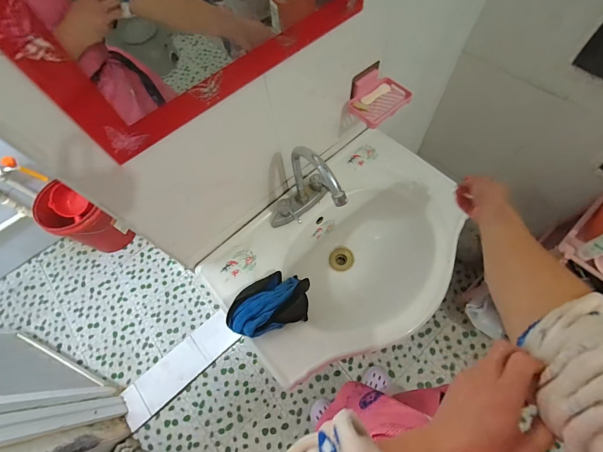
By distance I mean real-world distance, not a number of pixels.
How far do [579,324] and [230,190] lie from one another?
55.8 centimetres

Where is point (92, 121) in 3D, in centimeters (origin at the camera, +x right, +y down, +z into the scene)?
(-23.1, -11.5, 31.9)

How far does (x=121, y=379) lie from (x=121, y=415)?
0.20 metres

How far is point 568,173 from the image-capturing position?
88.1 centimetres

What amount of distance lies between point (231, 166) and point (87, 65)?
1.535 feet

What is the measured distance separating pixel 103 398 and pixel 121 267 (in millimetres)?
719

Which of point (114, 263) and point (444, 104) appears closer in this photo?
point (444, 104)

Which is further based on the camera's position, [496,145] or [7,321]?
[7,321]

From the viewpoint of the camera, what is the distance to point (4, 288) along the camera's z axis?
1727mm

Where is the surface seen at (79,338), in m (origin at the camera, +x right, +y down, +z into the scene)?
(-1.191, 0.601, 1.552)

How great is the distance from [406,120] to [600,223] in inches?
24.28

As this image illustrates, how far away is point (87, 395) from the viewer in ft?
3.88

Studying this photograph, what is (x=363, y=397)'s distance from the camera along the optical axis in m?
0.60

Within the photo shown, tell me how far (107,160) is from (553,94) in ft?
3.40

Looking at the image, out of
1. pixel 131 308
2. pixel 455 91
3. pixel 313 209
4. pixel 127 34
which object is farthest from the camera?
pixel 127 34

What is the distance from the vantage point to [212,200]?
0.60m

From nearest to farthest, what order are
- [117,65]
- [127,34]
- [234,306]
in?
[234,306] → [117,65] → [127,34]

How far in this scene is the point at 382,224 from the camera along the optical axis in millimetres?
731

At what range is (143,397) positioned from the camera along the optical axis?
135.5 centimetres

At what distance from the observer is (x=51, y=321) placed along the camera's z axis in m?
1.63

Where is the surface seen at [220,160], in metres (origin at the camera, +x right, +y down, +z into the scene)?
(-0.150, -0.123, 0.539)

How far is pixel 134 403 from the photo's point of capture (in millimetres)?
1352

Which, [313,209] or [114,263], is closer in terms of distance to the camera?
[313,209]
